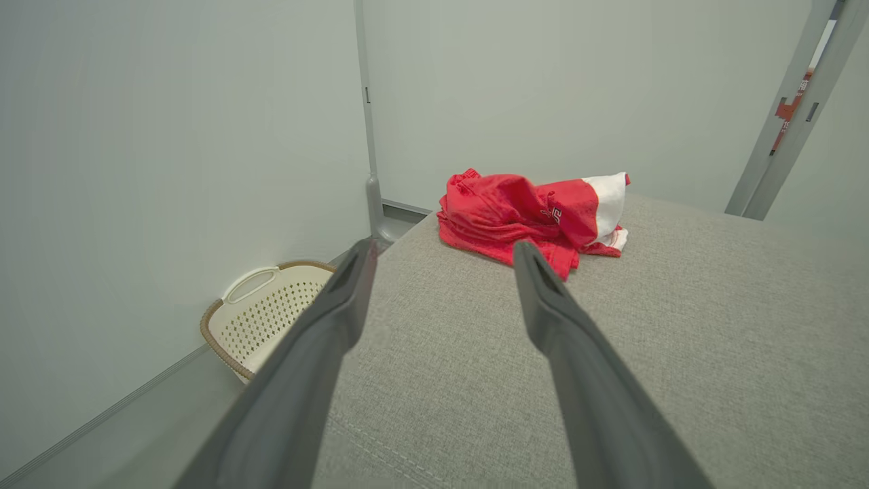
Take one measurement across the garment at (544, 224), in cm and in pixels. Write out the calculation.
Physical span ≈ 19.3 cm
Edges: (439, 222), (619, 227)
Apparent span = √((619 − 439)² + (227 − 222)²) = 180 px
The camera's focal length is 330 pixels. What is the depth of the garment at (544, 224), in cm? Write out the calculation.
Depth = focal length × physical span / apparent span = 330 × 19.3 / 180 = 35.4 cm
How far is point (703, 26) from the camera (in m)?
0.592
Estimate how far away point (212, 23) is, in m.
0.466
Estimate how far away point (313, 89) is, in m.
0.644
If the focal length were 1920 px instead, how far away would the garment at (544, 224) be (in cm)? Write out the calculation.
Depth = focal length × physical span / apparent span = 1920 × 19.3 / 180 = 205.9 cm
